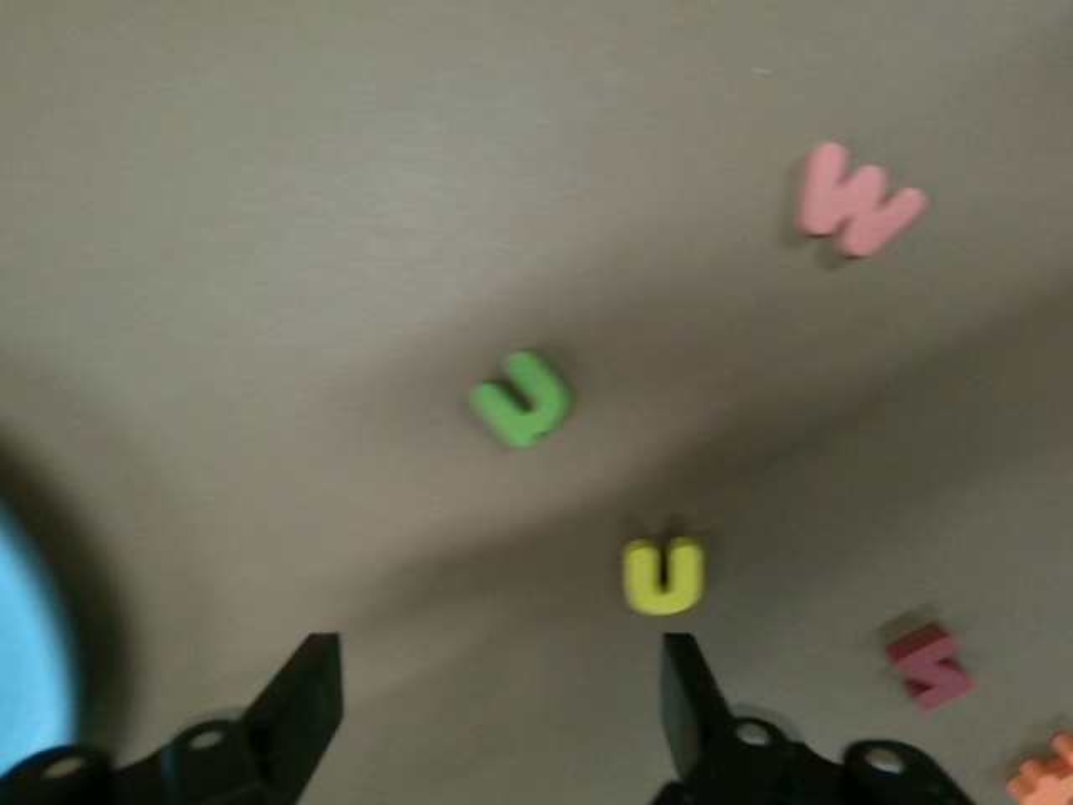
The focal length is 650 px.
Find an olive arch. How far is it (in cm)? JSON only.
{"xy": [547, 405], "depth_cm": 19.7}
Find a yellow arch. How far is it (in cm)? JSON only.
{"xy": [663, 572], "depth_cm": 21.7}
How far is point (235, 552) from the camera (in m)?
0.211
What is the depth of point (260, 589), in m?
0.214
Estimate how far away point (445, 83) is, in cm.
18.4
